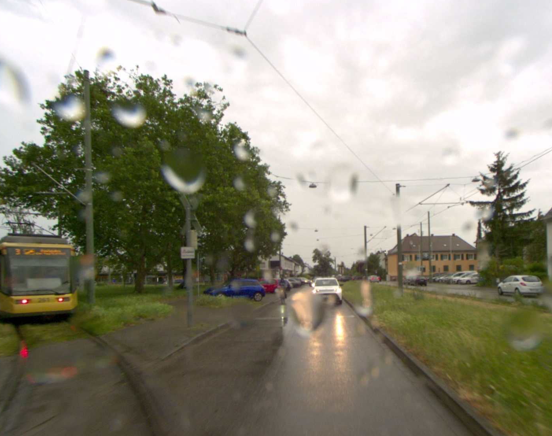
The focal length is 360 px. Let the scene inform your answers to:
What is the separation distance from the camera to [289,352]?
759cm

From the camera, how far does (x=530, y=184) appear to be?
36536 millimetres

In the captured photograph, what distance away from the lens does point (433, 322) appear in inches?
325

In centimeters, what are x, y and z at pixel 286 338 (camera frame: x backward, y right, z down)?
(-938, 30, 327)

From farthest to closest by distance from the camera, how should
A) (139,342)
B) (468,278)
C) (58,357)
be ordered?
(468,278) > (139,342) > (58,357)

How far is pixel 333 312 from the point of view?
622 inches

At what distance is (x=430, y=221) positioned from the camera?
57004mm

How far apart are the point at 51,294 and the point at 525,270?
4103 cm

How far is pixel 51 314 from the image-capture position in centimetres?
1335

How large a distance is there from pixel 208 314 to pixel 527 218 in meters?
37.7

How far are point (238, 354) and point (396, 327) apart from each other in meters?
3.99

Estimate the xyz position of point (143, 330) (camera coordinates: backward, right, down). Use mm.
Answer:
(-11214, -4033, 3517)

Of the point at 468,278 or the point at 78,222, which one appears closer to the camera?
the point at 78,222

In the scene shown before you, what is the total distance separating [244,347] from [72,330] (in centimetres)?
673

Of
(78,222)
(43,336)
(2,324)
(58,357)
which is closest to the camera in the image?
(58,357)

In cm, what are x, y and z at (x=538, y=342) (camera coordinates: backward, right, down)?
(-605, 506, 235)

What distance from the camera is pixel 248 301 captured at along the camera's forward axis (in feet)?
70.0

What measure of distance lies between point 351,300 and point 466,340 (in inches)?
580

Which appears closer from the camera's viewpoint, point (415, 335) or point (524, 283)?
point (415, 335)

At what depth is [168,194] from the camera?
72.4ft

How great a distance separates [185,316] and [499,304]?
14746 millimetres

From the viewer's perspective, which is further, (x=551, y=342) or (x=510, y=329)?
(x=510, y=329)

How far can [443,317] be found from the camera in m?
9.78
